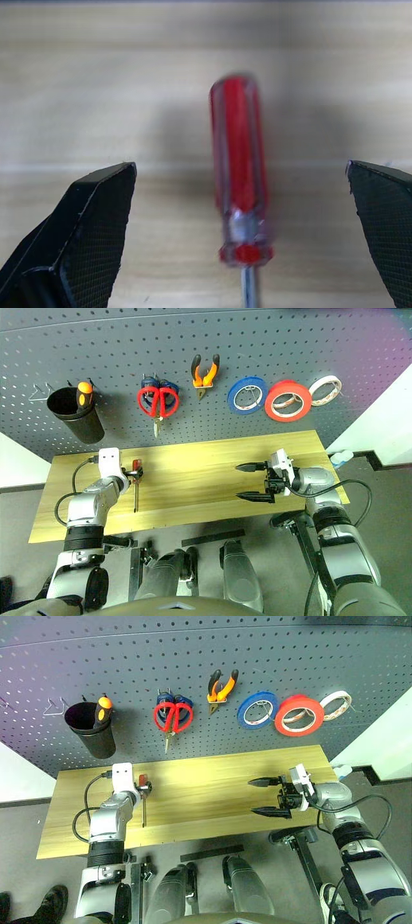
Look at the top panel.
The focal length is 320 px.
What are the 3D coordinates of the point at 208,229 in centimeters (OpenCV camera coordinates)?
(0.1, 3.4, 14.1)

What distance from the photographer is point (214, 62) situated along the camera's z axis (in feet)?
0.539

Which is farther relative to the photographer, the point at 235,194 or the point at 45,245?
the point at 235,194

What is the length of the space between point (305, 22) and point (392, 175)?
120 mm

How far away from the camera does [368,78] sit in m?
0.159

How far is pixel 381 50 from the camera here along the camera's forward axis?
163 millimetres

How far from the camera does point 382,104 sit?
155 mm

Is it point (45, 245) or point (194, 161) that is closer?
point (45, 245)

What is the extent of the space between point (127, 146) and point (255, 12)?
0.335 ft

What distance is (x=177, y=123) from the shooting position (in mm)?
156

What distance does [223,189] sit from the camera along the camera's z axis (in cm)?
13.9

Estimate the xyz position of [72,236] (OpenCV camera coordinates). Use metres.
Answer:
(-0.027, 0.017, 0.064)

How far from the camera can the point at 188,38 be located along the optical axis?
0.169 metres

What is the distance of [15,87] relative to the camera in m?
0.164

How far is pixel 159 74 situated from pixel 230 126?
5.1cm

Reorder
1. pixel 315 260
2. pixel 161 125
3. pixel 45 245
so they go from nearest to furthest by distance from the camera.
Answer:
pixel 45 245 → pixel 315 260 → pixel 161 125

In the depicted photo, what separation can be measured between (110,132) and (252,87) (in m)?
0.072

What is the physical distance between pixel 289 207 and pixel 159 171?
62 mm

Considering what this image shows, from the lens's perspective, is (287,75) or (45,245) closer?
(45,245)

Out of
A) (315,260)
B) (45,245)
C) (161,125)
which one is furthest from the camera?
(161,125)

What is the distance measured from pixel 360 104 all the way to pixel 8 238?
0.180 metres

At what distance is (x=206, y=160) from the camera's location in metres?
0.149

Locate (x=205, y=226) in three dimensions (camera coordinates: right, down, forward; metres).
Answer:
(0.000, 0.033, 0.142)
